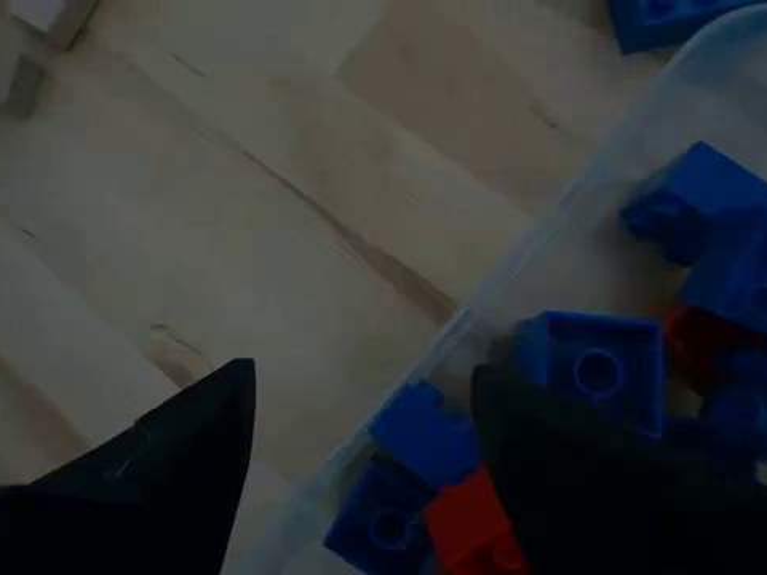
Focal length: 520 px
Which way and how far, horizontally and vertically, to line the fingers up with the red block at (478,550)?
Shift 3.1cm right and 5.6cm down.

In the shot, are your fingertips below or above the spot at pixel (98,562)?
The fingertips appear above the spot at pixel (98,562) in the shot.

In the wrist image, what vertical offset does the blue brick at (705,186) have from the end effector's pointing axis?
Shift 3.0cm up to line up.

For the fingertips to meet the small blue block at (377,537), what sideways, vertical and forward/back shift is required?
Move the gripper 0.8cm right, 7.8cm down and 3.3cm forward.

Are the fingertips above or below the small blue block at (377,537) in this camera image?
The fingertips appear above the small blue block at (377,537) in the camera image.

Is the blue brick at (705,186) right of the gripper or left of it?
Right, no doubt.

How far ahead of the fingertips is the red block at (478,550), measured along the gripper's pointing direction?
0.8cm in the pointing direction.

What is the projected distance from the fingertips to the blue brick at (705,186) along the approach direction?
Roughly 6.6cm ahead of the tips.

